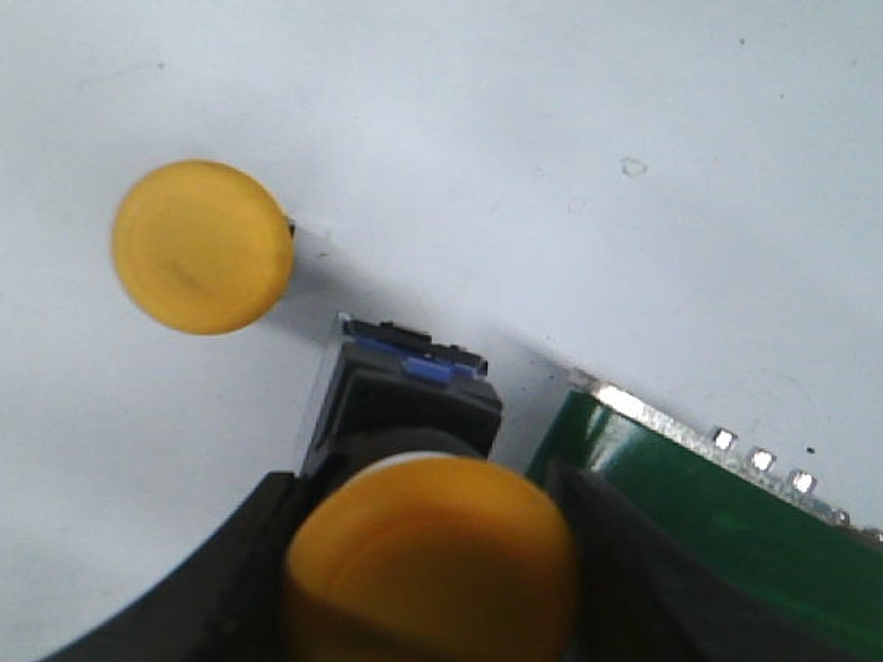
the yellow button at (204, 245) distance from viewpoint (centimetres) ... 17
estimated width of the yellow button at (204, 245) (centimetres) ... 4
